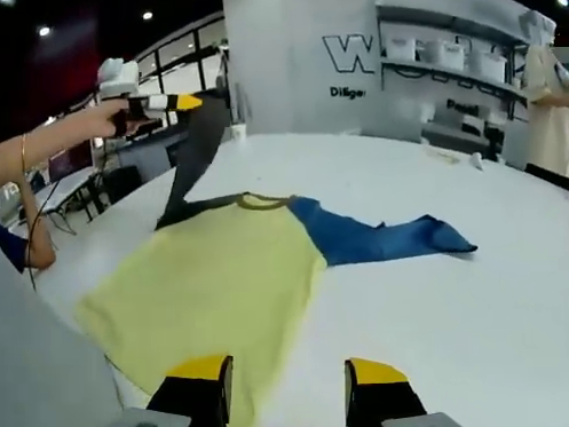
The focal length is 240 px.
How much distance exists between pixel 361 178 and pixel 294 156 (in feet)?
0.965

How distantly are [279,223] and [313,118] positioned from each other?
256.8 centimetres

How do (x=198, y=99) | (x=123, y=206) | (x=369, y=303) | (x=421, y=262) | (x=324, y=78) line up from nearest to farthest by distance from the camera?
1. (x=369, y=303)
2. (x=421, y=262)
3. (x=198, y=99)
4. (x=123, y=206)
5. (x=324, y=78)

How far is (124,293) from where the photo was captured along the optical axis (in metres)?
0.318

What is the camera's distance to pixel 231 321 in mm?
264

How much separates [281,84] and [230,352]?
2.928 metres

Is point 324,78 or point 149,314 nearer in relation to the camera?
point 149,314

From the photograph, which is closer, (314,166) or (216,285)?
(216,285)

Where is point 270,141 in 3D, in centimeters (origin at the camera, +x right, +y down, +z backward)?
(-6.2, -33.8, -109.7)

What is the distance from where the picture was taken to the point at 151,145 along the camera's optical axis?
87.04 inches

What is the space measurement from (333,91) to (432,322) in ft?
9.041

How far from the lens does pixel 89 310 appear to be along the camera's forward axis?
0.284m

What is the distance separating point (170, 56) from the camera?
134.36 inches

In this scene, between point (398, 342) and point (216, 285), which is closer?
point (398, 342)

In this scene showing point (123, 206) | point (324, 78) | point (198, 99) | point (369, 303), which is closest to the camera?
point (369, 303)

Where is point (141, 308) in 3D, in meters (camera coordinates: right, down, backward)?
(-0.209, 0.132, -0.288)

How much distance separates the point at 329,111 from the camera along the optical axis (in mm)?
2612

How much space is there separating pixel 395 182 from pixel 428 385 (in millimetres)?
497

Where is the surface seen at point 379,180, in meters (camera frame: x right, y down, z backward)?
(0.243, -0.091, -0.589)

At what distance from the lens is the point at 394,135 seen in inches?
69.63

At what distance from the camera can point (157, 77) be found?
3.697 m

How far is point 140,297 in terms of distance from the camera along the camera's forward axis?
310 mm

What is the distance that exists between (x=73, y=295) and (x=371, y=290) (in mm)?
527
